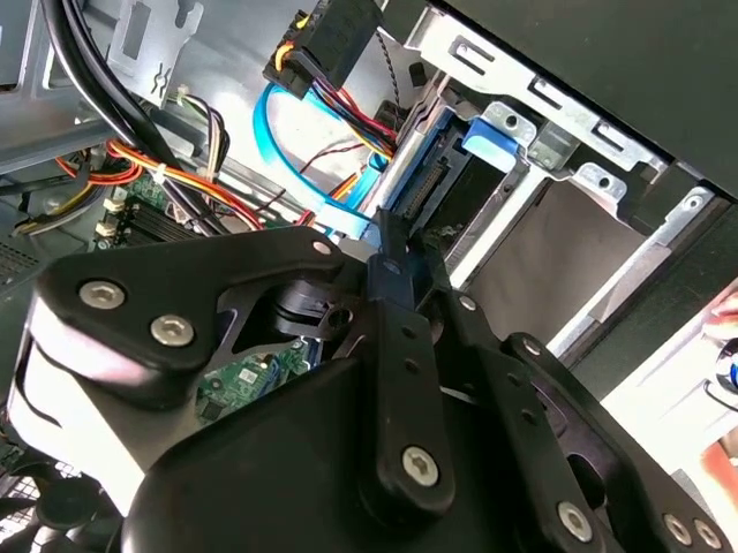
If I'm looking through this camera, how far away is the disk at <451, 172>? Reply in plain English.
The disk at <451, 172> lies at roughly 15.2 centimeters from the camera.
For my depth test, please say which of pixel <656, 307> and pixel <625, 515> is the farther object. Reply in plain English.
Out of pixel <656, 307> and pixel <625, 515>, the one further from the camera is pixel <656, 307>.
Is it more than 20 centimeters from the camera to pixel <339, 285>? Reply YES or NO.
NO.
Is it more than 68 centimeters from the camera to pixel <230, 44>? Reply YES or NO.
NO.
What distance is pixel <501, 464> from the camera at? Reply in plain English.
Judging by eye, pixel <501, 464> is 7.6 centimeters from the camera.
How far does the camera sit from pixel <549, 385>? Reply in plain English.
From where the picture was taken, pixel <549, 385> is about 10.6 centimeters away.
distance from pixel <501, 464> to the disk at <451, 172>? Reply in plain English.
Straight-line distance, pixel <501, 464> to the disk at <451, 172>: 10.0 centimeters.
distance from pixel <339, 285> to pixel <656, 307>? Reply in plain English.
Between pixel <339, 285> and pixel <656, 307>, the distance is 10.4 centimeters.
